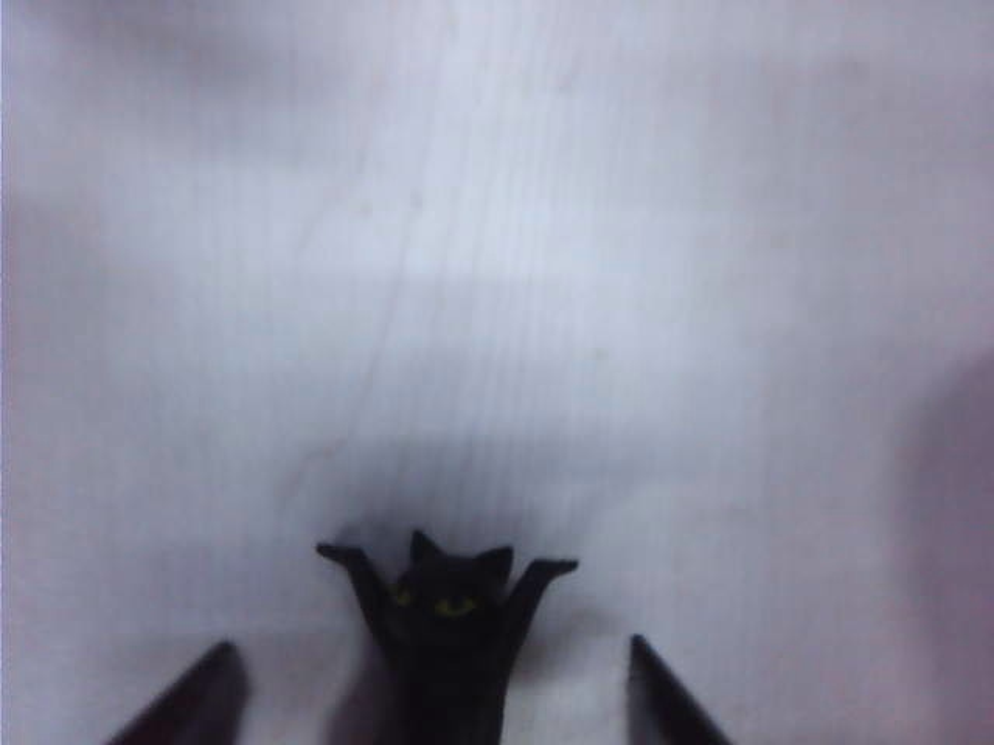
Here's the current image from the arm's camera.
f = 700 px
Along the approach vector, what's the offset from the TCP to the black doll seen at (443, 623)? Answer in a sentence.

Ignoring sideways offset, the black doll seen at (443, 623) is ahead of the fingertips along the gripper's pointing direction by 0.3 in.

